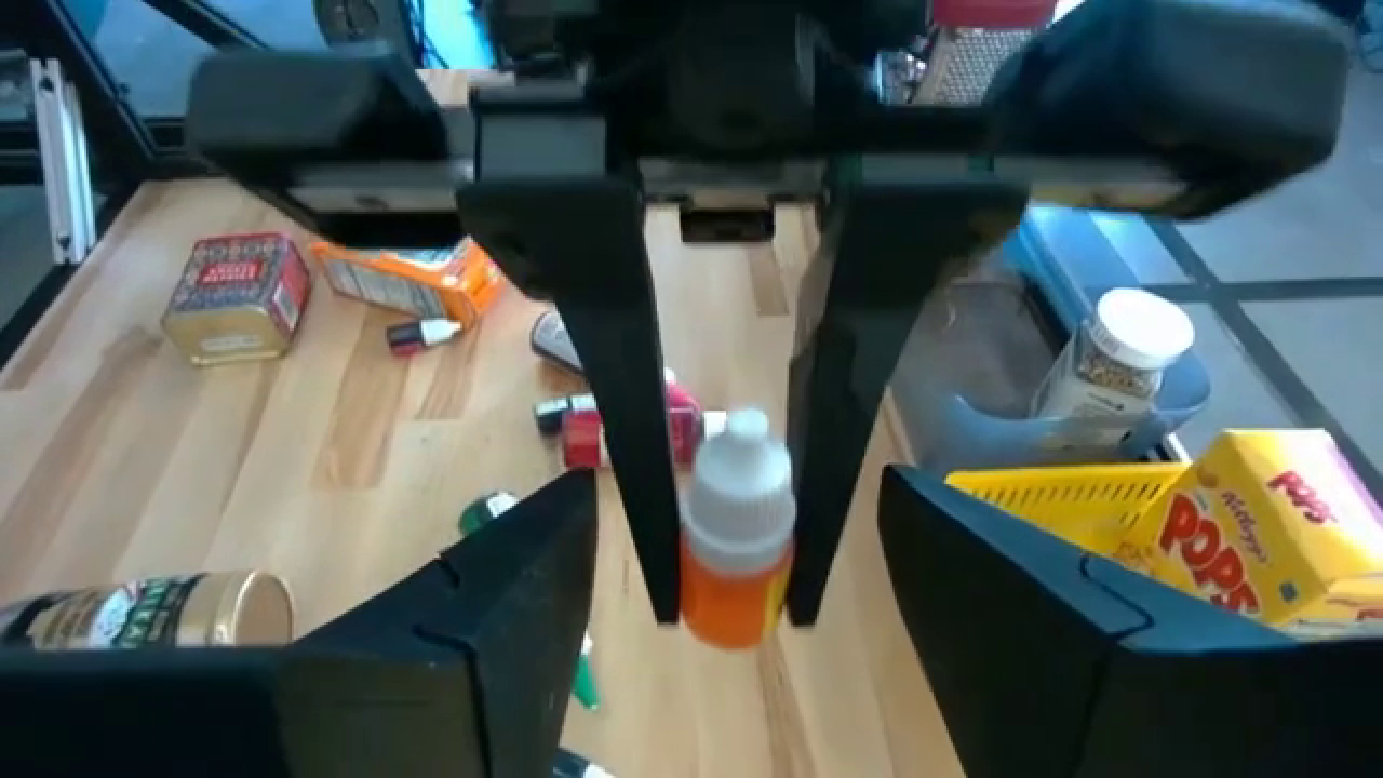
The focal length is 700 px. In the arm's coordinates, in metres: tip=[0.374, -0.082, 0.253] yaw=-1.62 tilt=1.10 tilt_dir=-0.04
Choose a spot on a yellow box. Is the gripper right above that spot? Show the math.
Yellow box: pixel (1276, 539)
Spot straight below the gripper: (755, 502)
Error right in the picture ≈ 0.210 m
Error up in the picture ≈ 0.075 m (measured parallel to the ground, though from here the point appears below the landing spot)
Picture right, in the arm's axes = (cos(yaw), sin(yaw)) = (cos(-1.62), sin(-1.62)) = (-0.049, -0.999)
Picture up, in the arm's axes = (-sin(yaw), cos(yaw)) = (0.999, -0.049)
Move = error right × picture right + error up × picture up = 0.210 × (-0.049, -0.999) + 0.075 × (0.999, -0.049) = (0.065, -0.213) m
Target = tip + move = (0.374, -0.082) + (0.065, -0.213) = (0.439, -0.295) m
Distance to move = √(0.065² + (-0.213)²) = 0.223 m
Lined up (within 0.02 m)? 0.223 ≥ 0.02, so no
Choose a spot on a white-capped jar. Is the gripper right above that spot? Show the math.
White-capped jar: pixel (1126, 355)
Spot straight below the gripper: (755, 502)
Error right in the picture ≈ 0.200 m
Error up in the picture ≈ 0.181 m
Picture right, in the arm's axes = (cos(yaw), sin(yaw)) = (cos(-1.62), sin(-1.62)) = (-0.049, -0.999)
Picture up, in the arm's axes = (-sin(yaw), cos(yaw)) = (0.999, -0.049)
Move = error right × picture right + error up × picture up = 0.200 × (-0.049, -0.999) + 0.181 × (0.999, -0.049) = (0.171, -0.209) m
Target = tip + move = (0.374, -0.082) + (0.171, -0.209) = (0.545, -0.291) m
Distance to move = √(0.171² + (-0.209)²) = 0.270 m
Lined up (within 0.02 m)? 0.270 ≥ 0.02, so no
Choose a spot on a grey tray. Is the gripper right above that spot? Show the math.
Grey tray: pixel (973, 370)
Spot straight below the gripper: (755, 502)
Error right in the picture ≈ 0.175 m
Error up in the picture ≈ 0.266 m
Picture right, in the arm's axes = (cos(yaw), sin(yaw)) = (cos(-1.62), sin(-1.62)) = (-0.049, -0.999)
Picture up, in the arm's axes = (-sin(yaw), cos(yaw)) = (0.999, -0.049)
Move = error right × picture right + error up × picture up = 0.175 × (-0.049, -0.999) + 0.266 × (0.999, -0.049) = (0.257, -0.188) m
Target = tip + move = (0.374, -0.082) + (0.257, -0.188) = (0.631, -0.270) m
Distance to move = √(0.257² + (-0.188)²) = 0.318 m
Lined up (within 0.02 m)? 0.318 ≥ 0.02, so no
